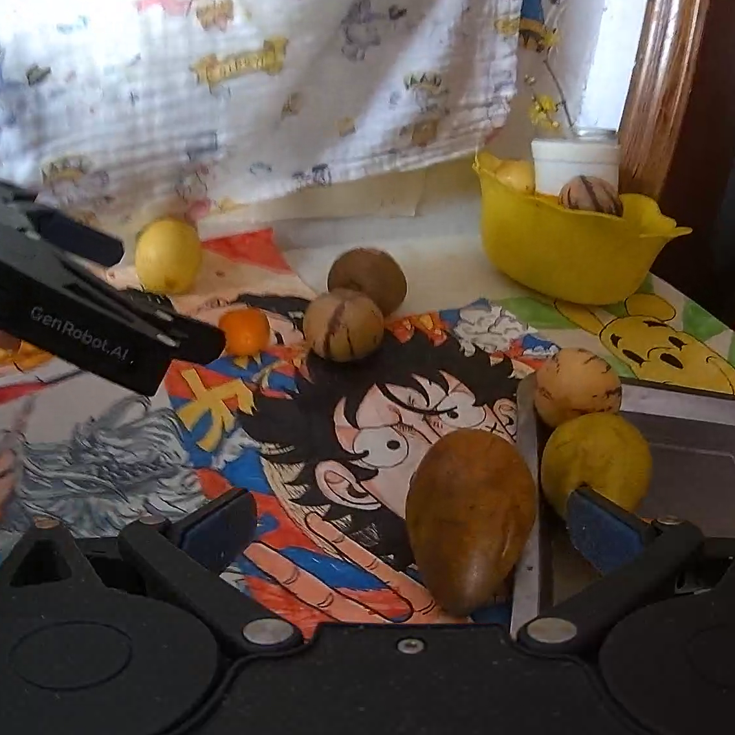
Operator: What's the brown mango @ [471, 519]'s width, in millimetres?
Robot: 50 millimetres
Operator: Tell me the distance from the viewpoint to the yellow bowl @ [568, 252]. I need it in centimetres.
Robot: 37.7 centimetres
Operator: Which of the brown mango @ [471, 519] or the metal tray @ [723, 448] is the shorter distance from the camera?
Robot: the brown mango
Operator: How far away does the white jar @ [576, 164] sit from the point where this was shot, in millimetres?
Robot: 368 millimetres
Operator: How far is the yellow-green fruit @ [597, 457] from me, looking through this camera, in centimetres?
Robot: 19.5 centimetres
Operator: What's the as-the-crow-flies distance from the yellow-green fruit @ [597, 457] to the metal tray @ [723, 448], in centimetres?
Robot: 15.0 centimetres
